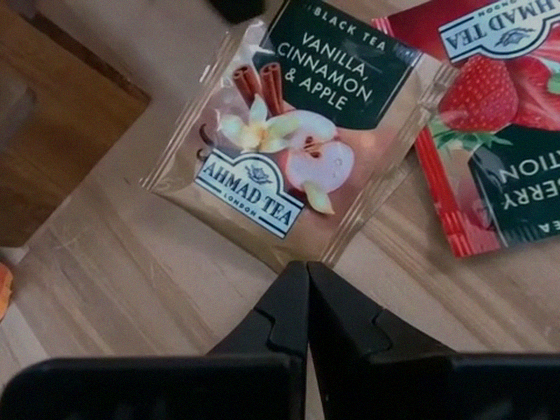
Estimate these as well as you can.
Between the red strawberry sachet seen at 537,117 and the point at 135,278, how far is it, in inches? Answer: 5 inches.
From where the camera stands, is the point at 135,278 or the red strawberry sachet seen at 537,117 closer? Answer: The red strawberry sachet seen at 537,117.
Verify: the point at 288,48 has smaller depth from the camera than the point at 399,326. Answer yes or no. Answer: No.
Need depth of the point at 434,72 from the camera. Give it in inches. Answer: 4 inches.
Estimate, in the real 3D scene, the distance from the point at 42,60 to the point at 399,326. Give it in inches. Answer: 4 inches.
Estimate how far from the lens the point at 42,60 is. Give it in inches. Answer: 4 inches.
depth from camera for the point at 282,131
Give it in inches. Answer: 4 inches.
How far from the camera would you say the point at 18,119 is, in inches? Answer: 4 inches.
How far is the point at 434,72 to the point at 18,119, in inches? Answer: 5 inches.
